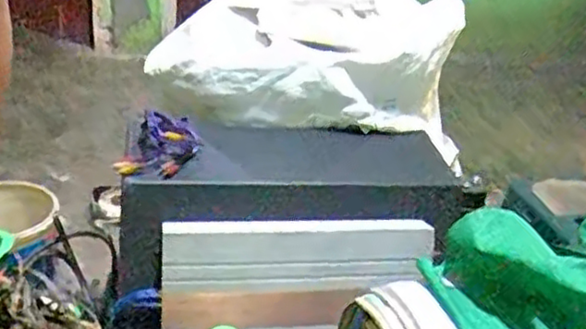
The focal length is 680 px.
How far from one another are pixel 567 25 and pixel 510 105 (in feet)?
1.044

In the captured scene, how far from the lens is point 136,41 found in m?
2.118

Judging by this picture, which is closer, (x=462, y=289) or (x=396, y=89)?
(x=462, y=289)

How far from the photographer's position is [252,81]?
44.19 inches

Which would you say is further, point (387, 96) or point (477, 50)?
point (477, 50)

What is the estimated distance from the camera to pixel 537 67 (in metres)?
2.217

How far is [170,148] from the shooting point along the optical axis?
1017 mm

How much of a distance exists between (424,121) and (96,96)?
121.9 cm

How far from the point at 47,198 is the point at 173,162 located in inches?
14.35

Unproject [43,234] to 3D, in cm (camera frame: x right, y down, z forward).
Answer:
(-45.0, 12.5, 123.8)

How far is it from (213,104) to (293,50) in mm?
168

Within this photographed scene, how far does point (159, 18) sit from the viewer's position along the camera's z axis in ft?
6.934

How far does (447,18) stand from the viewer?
1.201 meters

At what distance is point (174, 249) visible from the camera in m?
0.976

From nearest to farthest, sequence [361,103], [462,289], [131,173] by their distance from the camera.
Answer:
[462,289]
[131,173]
[361,103]

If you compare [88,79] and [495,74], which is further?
[495,74]

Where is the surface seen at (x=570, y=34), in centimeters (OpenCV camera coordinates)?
(86.1, -40.3, 209.3)

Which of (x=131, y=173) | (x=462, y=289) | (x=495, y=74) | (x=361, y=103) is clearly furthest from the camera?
(x=495, y=74)

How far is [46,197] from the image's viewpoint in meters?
1.233

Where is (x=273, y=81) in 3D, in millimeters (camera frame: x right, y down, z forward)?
(-32, -135, 1105)

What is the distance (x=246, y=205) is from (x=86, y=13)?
1341 mm

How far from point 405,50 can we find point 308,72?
0.162 metres

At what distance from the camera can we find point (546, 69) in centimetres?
219.2
